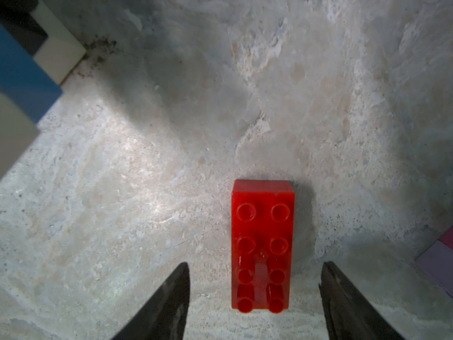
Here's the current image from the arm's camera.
Operator: How wide must the gripper open to fit around the loose red oblong brick?
Robot: 3.1 cm
Operator: What's the distance from my viewpoint to the loose red oblong brick?
Robot: 10.4 cm
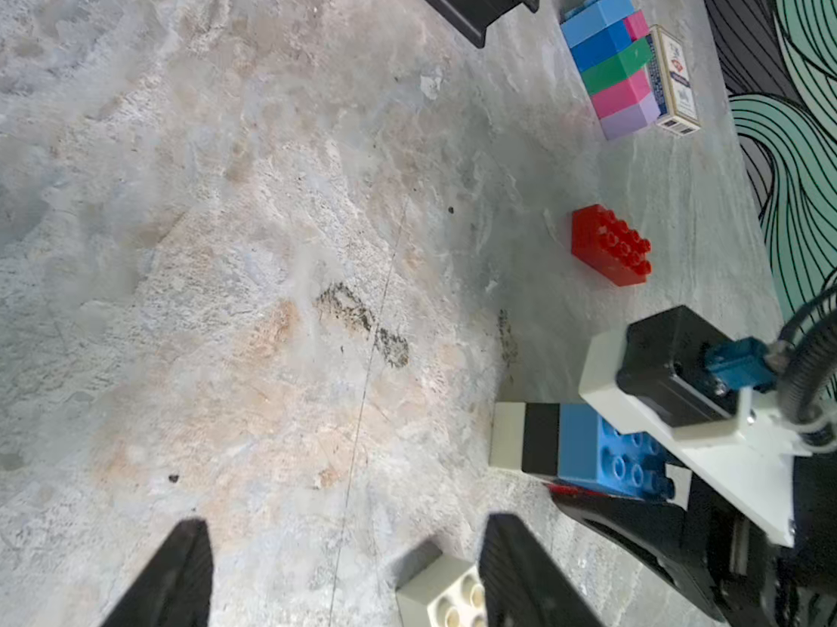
Operator: What's the distance from my viewpoint to the red brick seen at 610,245?
Robot: 34.5 cm
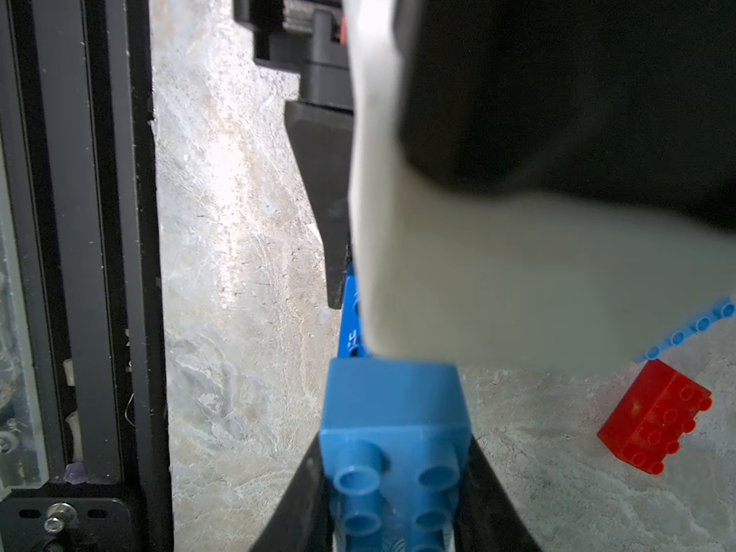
Operator: What's the distance from my viewpoint to the light blue brick seen at 393,412?
Robot: 7.6 cm
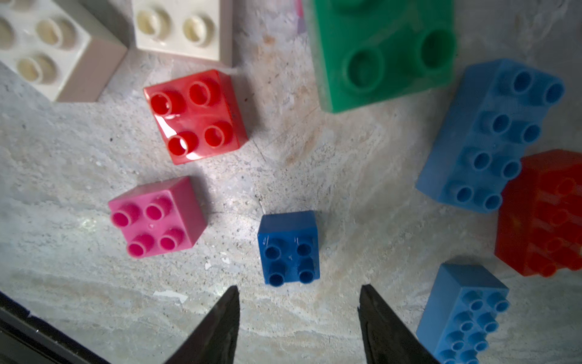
Operator: What's the distance from my viewpoint to the small blue square?
Robot: 10.6 cm
